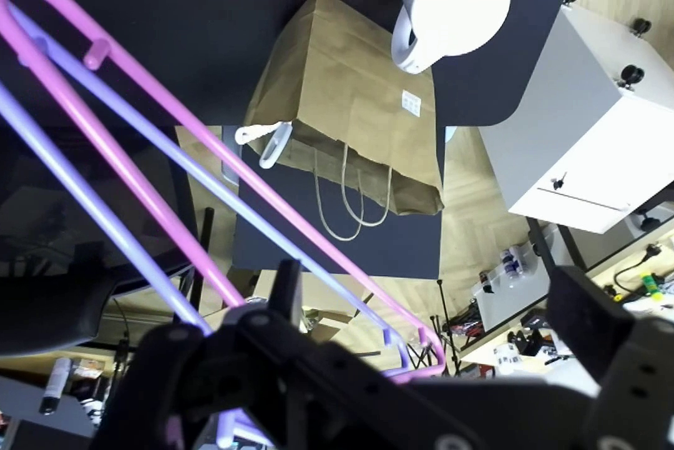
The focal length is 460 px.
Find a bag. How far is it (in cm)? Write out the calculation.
Position in the image: (345, 110)
Opposite edges: (268, 62), (438, 169)
Apparent span = sqrt((438 - 268)^2 + (169 - 62)^2) = 201 px
Actual span ≈ 29.0 cm
Depth = focal length * actual span / apparent span = 460 * 29.0 / 201 = 66.4 cm
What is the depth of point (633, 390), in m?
0.085
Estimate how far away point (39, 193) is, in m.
1.000
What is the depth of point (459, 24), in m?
0.579
